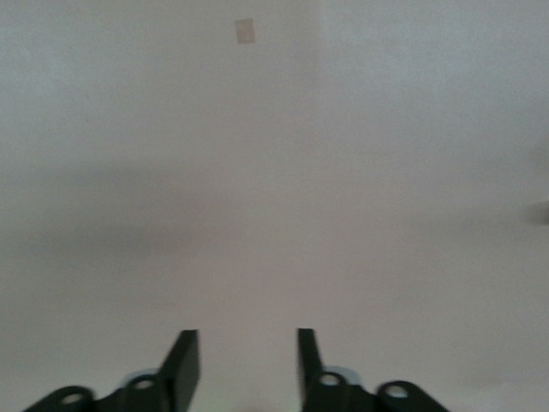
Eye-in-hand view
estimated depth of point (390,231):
585 mm
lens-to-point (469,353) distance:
649 mm
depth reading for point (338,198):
568 mm
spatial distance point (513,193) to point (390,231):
196 mm
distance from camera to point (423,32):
508 mm
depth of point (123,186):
552 mm
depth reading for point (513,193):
574 mm
